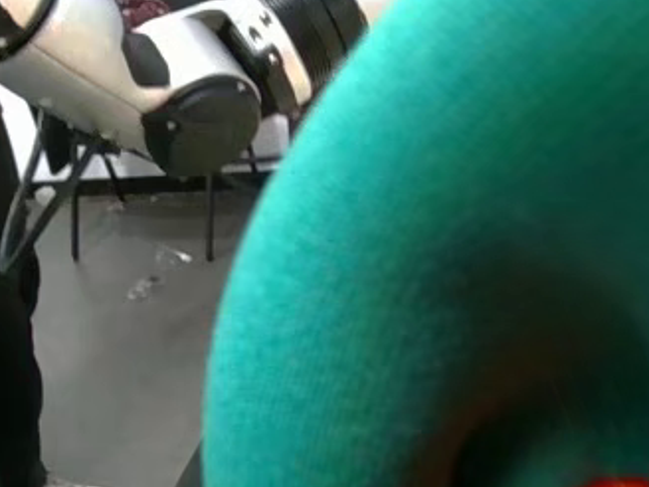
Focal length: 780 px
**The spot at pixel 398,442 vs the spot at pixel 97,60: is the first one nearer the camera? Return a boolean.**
true

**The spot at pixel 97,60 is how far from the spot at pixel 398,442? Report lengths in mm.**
As the crow flies, the spot at pixel 398,442 to the spot at pixel 97,60 is 314 millimeters.

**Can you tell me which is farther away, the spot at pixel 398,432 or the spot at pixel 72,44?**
Of the spot at pixel 398,432 and the spot at pixel 72,44, the one with the larger depth is the spot at pixel 72,44.

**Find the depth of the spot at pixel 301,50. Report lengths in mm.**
From the viewpoint of this photo, the spot at pixel 301,50 is 386 millimeters away.

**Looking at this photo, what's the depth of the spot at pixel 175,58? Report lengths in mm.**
The estimated depth of the spot at pixel 175,58 from the camera is 362 millimeters.

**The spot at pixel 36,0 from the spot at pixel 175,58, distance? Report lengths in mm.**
A straight line from the spot at pixel 36,0 to the spot at pixel 175,58 would be 72 millimeters long.

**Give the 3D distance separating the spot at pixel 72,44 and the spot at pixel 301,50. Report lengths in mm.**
The spot at pixel 72,44 and the spot at pixel 301,50 sit about 114 millimeters from each other.

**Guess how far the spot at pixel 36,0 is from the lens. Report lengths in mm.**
The spot at pixel 36,0 appears at a camera distance of 307 millimeters.

